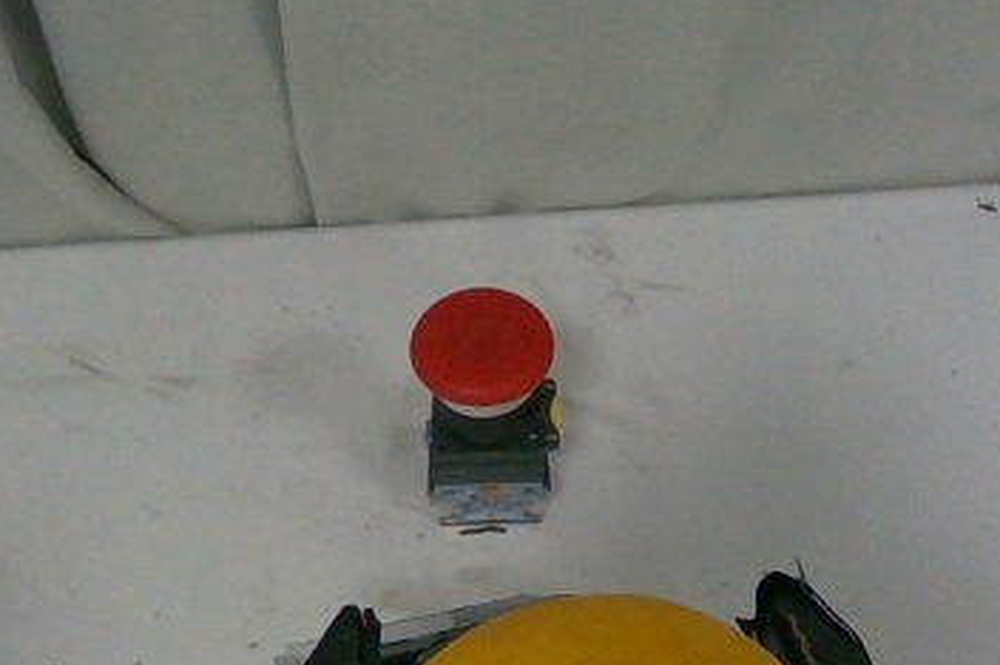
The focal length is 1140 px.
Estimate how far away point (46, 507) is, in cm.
36.6
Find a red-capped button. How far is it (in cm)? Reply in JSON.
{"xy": [481, 342], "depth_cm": 29.9}
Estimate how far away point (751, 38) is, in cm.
34.5
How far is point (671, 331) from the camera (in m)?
0.39
